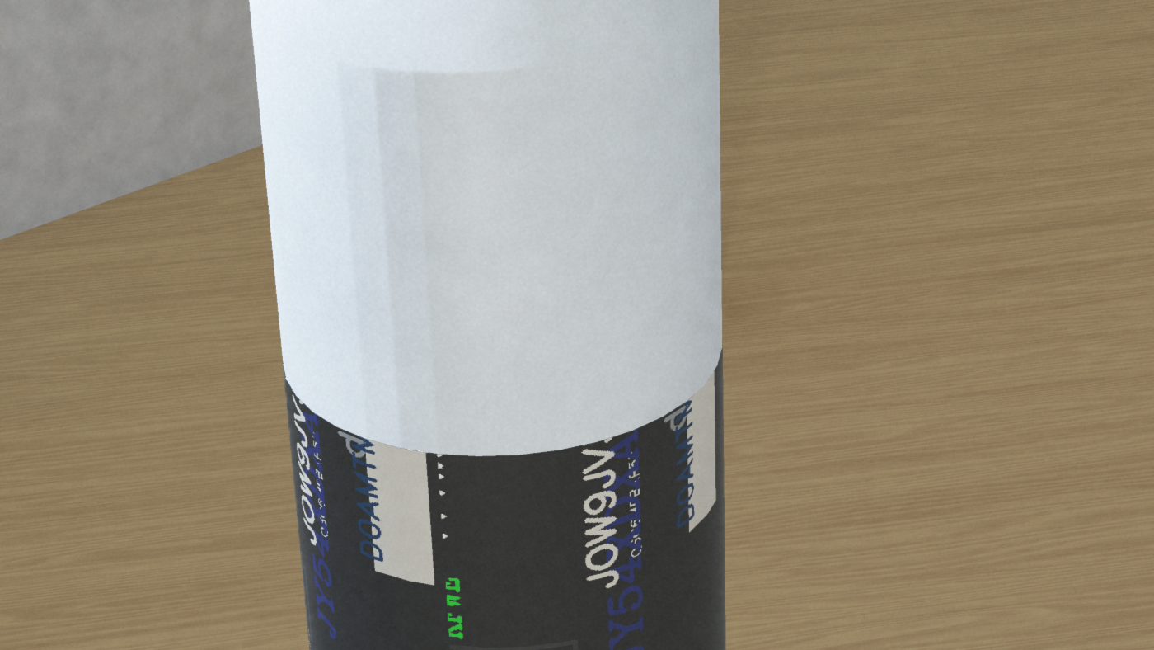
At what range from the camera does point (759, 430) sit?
3.666 m

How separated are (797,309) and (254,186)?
3.075 ft

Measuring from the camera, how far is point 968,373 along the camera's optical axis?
3784 millimetres

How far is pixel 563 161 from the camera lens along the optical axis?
1.646ft

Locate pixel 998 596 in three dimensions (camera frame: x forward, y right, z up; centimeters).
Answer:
(330.5, 49.4, -31.8)

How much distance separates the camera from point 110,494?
357.9cm

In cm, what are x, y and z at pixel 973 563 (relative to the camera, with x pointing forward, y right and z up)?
(337.0, 47.3, -28.5)

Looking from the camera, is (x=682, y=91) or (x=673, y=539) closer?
(x=682, y=91)

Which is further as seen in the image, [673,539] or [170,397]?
[170,397]

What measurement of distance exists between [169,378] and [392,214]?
11.090 feet

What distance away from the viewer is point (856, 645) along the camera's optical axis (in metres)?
3.227

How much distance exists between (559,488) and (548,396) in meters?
0.020

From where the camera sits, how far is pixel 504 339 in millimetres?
516

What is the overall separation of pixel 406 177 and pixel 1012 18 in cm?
449.2

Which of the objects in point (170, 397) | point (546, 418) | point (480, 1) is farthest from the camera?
point (170, 397)

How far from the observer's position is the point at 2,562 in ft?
11.303

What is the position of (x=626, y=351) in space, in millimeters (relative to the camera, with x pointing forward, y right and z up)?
(526, 9, -5)

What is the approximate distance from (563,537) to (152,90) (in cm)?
388.3

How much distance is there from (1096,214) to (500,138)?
3.789 metres

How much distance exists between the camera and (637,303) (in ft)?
1.715

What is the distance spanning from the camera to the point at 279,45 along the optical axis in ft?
1.672

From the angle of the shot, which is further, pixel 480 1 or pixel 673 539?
pixel 673 539

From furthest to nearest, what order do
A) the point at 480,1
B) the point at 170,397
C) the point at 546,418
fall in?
1. the point at 170,397
2. the point at 546,418
3. the point at 480,1
